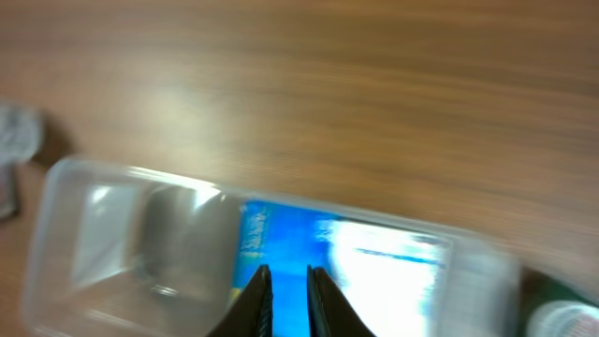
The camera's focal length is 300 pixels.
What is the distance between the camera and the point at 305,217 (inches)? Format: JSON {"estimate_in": 9.9}
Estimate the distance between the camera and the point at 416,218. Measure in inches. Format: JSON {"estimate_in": 10.8}
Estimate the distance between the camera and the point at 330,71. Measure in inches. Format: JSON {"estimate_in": 11.8}
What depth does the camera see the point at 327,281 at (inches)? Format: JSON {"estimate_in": 3.1}
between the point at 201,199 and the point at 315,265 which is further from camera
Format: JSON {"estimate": "point at 201,199"}
